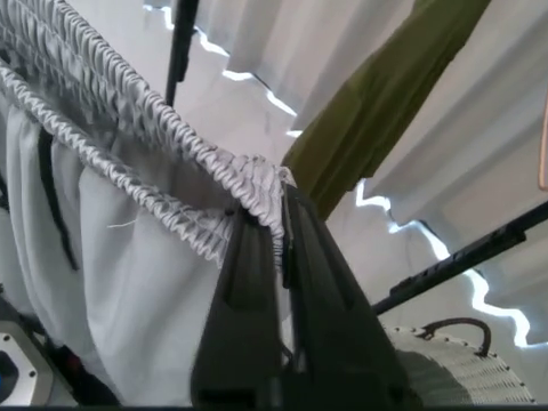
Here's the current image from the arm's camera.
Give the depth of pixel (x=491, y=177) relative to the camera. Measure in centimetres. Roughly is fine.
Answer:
128 centimetres
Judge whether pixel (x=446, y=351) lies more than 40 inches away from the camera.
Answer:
no
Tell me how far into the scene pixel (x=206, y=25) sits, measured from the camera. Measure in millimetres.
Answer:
1708 millimetres
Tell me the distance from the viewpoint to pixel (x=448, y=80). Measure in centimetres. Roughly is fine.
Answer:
120 centimetres
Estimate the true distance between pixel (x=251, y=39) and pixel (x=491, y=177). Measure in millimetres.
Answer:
1050 millimetres
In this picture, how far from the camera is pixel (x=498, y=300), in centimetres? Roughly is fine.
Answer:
146 centimetres
